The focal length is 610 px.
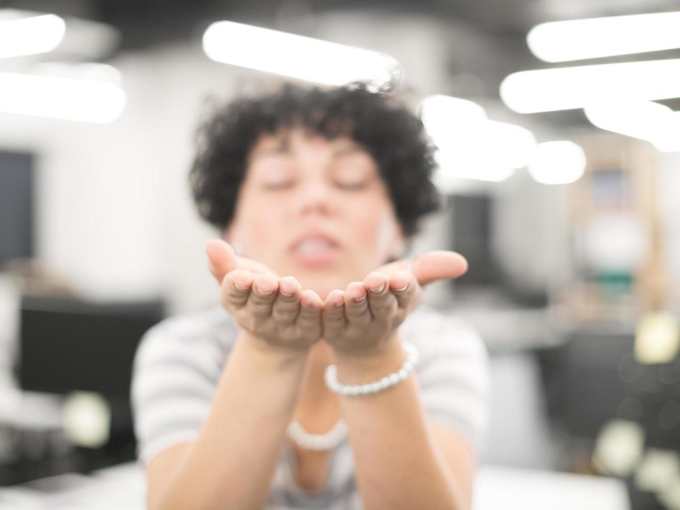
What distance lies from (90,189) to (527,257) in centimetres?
766

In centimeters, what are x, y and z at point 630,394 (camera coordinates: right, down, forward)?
(134, 64, 281)

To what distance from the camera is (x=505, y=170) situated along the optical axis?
1028 centimetres

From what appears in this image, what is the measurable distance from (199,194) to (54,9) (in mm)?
4112

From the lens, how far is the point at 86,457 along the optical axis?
2.11 m

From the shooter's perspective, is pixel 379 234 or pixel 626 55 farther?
pixel 626 55

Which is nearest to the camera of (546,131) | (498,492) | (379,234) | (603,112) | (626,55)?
(379,234)

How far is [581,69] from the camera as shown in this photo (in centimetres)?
525

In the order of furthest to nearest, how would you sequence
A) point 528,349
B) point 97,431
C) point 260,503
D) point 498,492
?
1. point 528,349
2. point 97,431
3. point 498,492
4. point 260,503

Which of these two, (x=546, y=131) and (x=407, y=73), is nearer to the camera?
(x=407, y=73)

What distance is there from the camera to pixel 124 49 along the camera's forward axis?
6085mm

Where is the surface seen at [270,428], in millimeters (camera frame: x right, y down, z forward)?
(-86, 214, 749)

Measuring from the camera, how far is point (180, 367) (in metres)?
0.95

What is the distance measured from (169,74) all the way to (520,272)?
6689 mm

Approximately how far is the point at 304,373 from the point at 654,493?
888 millimetres

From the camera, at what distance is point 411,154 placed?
3.75 feet

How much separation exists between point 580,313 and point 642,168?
2392mm

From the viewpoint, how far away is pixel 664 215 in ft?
31.0

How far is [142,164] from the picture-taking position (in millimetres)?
6367

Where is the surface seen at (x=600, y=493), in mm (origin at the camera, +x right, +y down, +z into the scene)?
(519, 475, 1211)

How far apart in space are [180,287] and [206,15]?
8.71 feet

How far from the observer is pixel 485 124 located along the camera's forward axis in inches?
302
